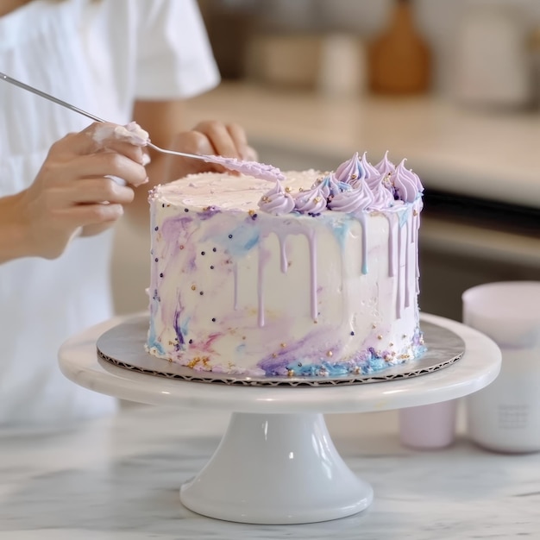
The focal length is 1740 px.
more distant of the point at [12, 102] / the point at [354, 348]: the point at [12, 102]
straight-line distance the point at [354, 348] to the cake at pixel [287, 272]: 68mm
depth at the cake: 1119mm
